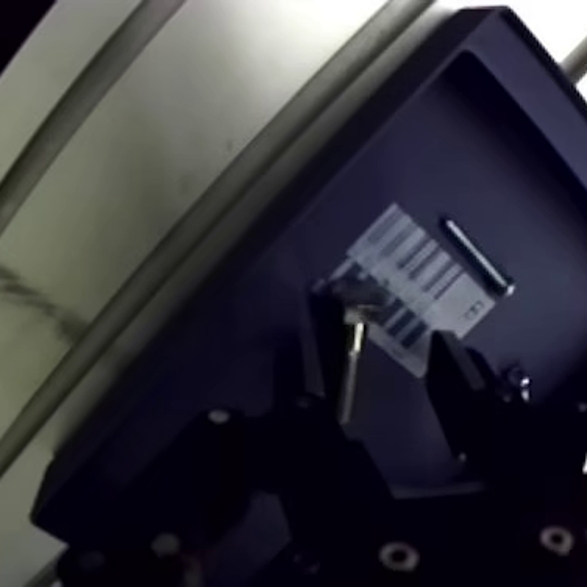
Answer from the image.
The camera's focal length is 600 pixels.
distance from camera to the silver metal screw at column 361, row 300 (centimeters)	18
